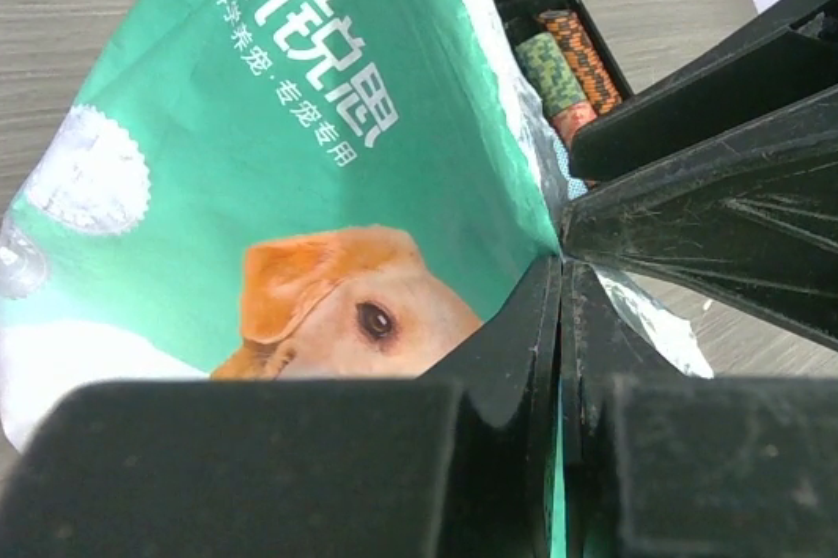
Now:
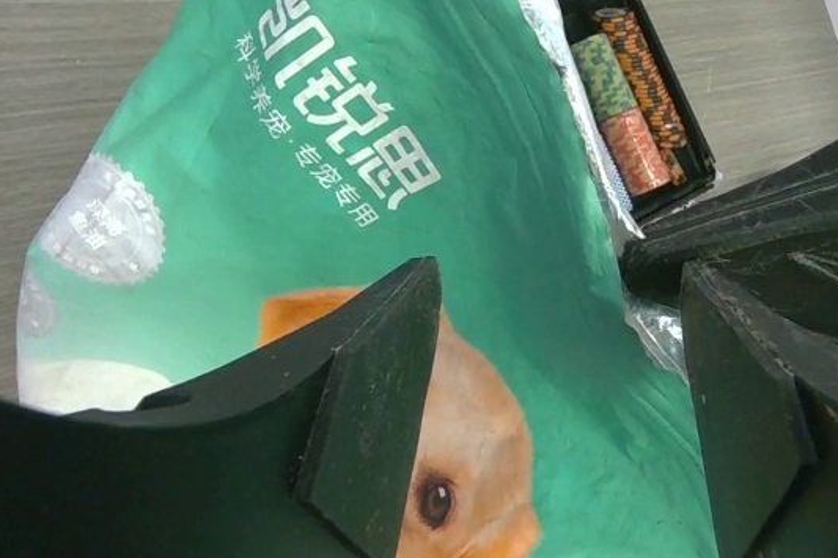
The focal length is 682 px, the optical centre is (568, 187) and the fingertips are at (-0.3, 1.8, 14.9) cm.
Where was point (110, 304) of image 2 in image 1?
[98, 257]
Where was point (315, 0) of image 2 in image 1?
out of view
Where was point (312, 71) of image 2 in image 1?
[291, 6]
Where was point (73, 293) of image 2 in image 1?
[61, 246]
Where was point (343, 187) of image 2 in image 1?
[322, 126]
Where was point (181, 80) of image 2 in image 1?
[161, 28]
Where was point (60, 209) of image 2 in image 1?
[45, 163]
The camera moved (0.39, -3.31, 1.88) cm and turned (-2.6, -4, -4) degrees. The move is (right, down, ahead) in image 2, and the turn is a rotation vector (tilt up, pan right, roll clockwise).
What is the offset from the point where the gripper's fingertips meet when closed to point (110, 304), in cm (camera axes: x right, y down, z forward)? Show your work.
Match in image 1: (98, 257)
Lens distortion: small
With the camera's turn undone = (98, 257) rotated by (2.6, 4, 4) degrees = (164, 194)
Disparity in y = 194 - 304 = -110 px
Pixels from centre = 194 - 187 = 7 px
Depth = (focal length · move down - pixels from centre · move ahead) / disparity = (682 · (-3.31) - 7 · 1.88) / (-110) = (-2257.42 - 13.16) / (-110) = -2270.58 / (-110) = 20.6 cm
Right of the camera ≈ -14.0 cm
Down from the camera ≈ 3.6 cm
Offset = (right, down, depth) - fingertips = (-14.0, 3.6, 20.6) - (-0.3, 1.8, 14.9) = (-13.7, 1.8, 5.7) cm
Between the fingers? no
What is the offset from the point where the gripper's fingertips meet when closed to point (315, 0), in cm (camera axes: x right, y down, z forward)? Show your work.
Match in image 1: out of view, so can't triangulate
Depth ≈ 15.6 cm
Right of the camera = (x - centre x) · depth / focal length = (315 - 568) · 15.6 / 682 = -5.8 cm
Down from the camera = (y - centre y) · depth / focal length = (0 - 187) · 15.6 / 682 = -4.3 cm
Offset = (right, down, depth) - fingertips = (-5.8, -4.3, 15.6) - (-0.3, 1.8, 14.9) = (-5.5, -6.1, 0.7) cm
Between the fingers? no
